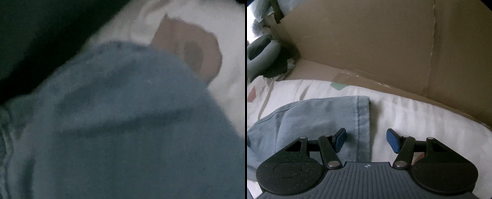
Measured from the camera, the spot at pixel (67, 39) is 22.9 cm away.
The depth gap between the spot at pixel (21, 32) and the farther spot at pixel (108, 2) is 4.2 cm.
Between the spot at pixel (203, 37) and the spot at pixel (45, 45), the one that comes first in depth is the spot at pixel (45, 45).
The distance from the camera to the spot at pixel (213, 7) is 28.8 cm.
distance from the spot at pixel (108, 2) to the spot at pixel (39, 37) is roughly 7.3 cm
The direct distance between the spot at pixel (67, 39) and the spot at pixel (45, 45) works out to 2.3 cm.
